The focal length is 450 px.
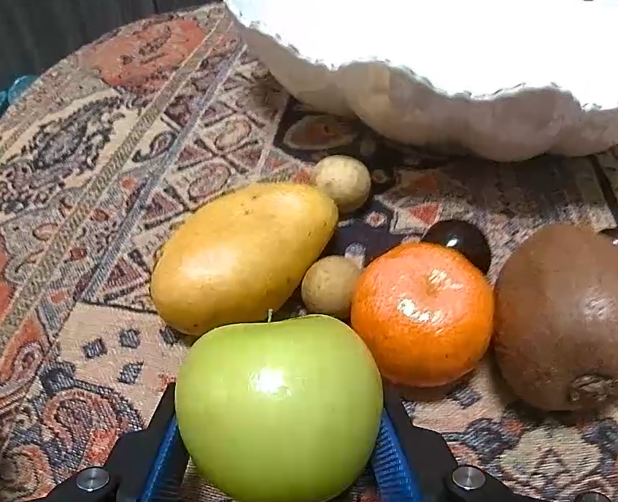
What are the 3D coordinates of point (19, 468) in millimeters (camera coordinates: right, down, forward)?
(-100, 76, 120)

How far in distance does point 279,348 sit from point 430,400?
0.070 m

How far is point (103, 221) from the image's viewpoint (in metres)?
0.201

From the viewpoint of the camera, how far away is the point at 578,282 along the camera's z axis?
112 mm

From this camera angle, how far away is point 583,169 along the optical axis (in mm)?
217

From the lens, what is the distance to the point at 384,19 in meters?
0.328

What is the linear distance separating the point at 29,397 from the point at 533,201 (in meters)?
0.238

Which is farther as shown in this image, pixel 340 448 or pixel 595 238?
pixel 595 238

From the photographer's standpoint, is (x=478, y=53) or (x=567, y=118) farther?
(x=478, y=53)

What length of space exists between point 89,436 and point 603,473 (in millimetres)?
172

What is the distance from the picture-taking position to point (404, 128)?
0.615 ft

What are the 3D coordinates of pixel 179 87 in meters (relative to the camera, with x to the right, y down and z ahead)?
(-0.088, -0.115, 0.290)

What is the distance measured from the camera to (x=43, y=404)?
0.138 metres

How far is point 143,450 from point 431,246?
103mm

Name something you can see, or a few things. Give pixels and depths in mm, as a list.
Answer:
- white bowl [454, 93]: 159 mm
- green apple [279, 411]: 86 mm

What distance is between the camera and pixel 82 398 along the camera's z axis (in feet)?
0.460

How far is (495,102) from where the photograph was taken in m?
0.154
